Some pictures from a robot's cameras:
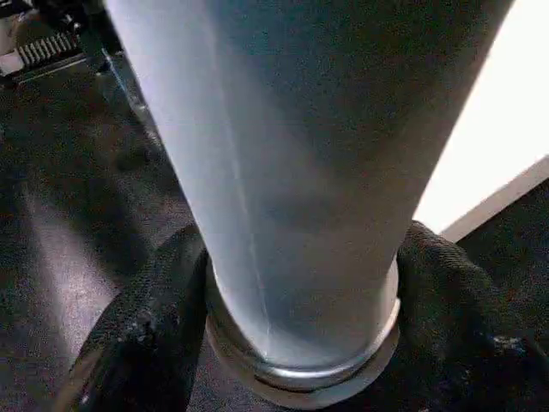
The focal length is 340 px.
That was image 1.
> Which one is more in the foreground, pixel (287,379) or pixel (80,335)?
Pixel (287,379).
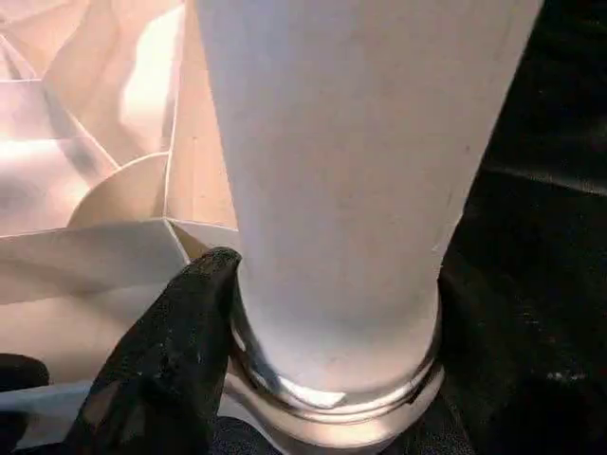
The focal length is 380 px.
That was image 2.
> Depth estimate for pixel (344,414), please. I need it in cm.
8.1 cm.
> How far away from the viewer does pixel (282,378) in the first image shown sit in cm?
8.7 cm.
